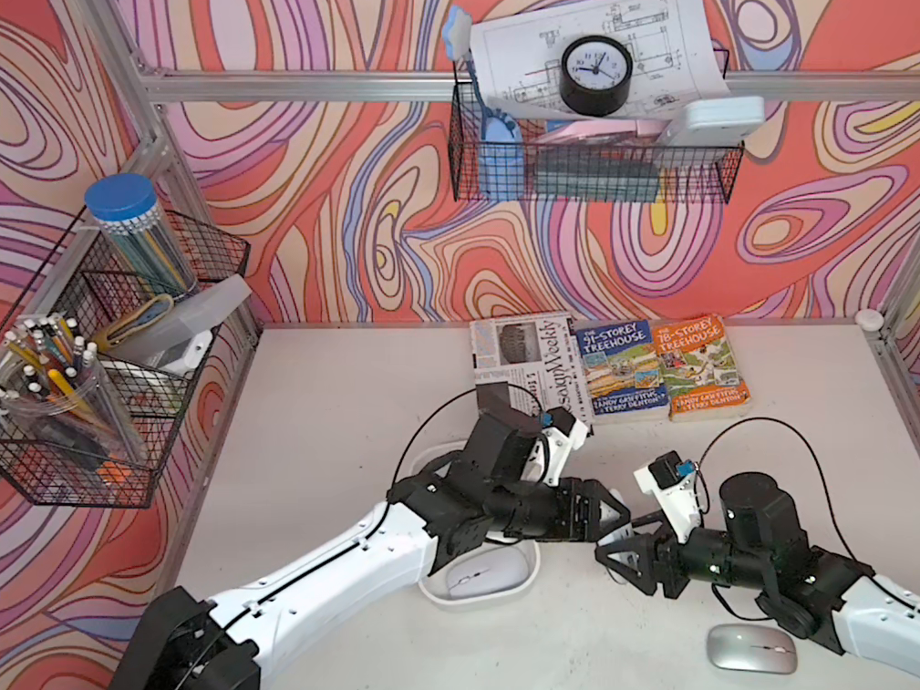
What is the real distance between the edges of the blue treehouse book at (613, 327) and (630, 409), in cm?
17.1
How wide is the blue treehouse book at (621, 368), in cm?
12.5
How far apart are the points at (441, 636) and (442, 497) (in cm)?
36.9
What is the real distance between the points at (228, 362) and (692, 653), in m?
0.91
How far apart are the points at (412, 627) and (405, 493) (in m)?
0.37
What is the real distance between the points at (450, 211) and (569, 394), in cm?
35.7
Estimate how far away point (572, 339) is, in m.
1.15
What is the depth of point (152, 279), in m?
0.77
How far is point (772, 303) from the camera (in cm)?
125.2
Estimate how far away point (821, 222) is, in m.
1.12
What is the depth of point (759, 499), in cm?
64.1
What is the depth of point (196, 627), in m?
0.45
